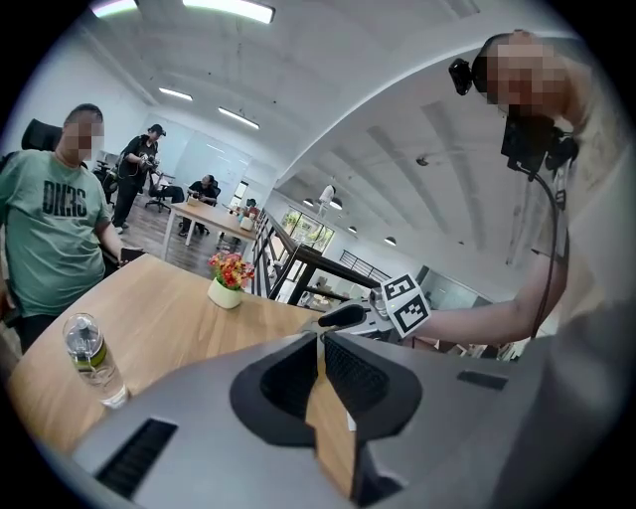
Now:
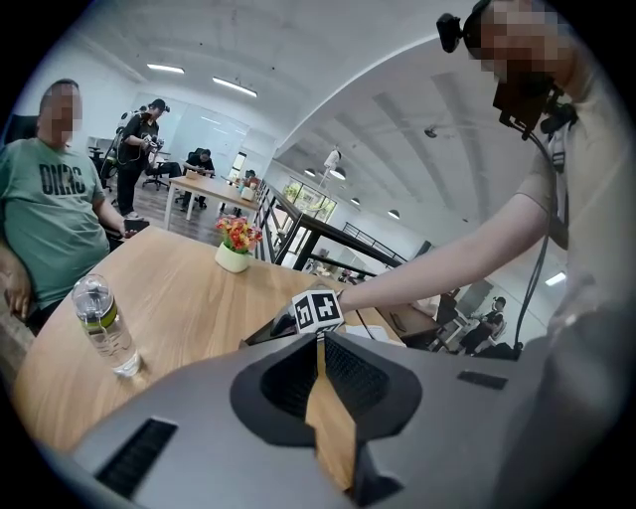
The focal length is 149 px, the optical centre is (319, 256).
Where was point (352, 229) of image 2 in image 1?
[349, 256]
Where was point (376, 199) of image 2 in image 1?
[372, 227]
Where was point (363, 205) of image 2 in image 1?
[360, 233]
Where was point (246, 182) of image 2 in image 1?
[246, 212]
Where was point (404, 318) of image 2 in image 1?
hidden
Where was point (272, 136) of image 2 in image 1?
[273, 167]
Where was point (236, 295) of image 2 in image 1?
[226, 333]
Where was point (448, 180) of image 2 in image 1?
[441, 205]
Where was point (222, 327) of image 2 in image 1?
hidden
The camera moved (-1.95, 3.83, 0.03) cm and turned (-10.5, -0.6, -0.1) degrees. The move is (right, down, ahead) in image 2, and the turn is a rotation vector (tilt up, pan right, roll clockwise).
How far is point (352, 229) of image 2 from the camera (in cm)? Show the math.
In image 1: (349, 256)
Lens distortion: small
Corrected for the turn = (349, 256) rotated by (10.5, 0.6, 0.1) degrees = (351, 228)
Shift in x = 351 - 352 = -1 px, too small to triangulate
Depth ≈ 666.6 cm
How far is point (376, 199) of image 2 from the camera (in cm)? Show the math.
In image 1: (372, 227)
Lens distortion: small
Corrected for the turn = (372, 227) rotated by (10.5, 0.6, 0.1) degrees = (377, 197)
Shift in y = 197 - 199 = -2 px, too small to triangulate
Depth ≈ 620.8 cm
